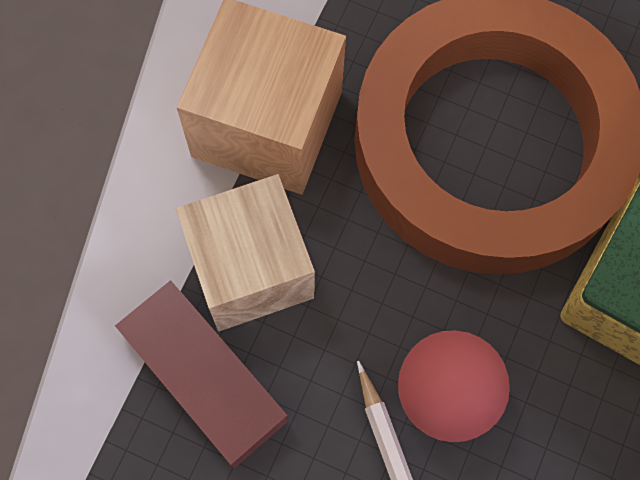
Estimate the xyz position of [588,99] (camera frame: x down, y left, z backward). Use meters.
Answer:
(-0.056, -0.107, -0.399)

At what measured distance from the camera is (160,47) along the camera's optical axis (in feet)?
1.388

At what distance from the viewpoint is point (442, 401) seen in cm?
34.3

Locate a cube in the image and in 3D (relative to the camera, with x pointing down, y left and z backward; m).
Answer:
[262, 94], at (-0.053, 0.021, -0.364)

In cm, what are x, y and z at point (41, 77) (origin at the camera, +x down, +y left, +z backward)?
(-21.1, 36.2, -130.5)

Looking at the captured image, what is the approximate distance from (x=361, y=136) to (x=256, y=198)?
0.171 feet

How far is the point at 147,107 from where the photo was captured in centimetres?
41.5

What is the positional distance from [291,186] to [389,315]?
64 millimetres

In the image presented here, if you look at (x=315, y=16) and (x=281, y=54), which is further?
(x=315, y=16)

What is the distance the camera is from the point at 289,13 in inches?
16.87

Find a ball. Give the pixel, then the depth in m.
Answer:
(453,386), 0.343 m

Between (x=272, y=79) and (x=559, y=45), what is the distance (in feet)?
0.389

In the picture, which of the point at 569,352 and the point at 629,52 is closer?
the point at 569,352

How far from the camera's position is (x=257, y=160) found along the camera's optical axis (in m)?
0.385

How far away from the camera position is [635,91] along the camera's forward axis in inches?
15.47

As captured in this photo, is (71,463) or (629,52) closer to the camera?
(71,463)

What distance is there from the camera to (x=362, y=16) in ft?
1.405

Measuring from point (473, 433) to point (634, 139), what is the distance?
5.17 inches

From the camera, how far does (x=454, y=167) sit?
1.340 ft
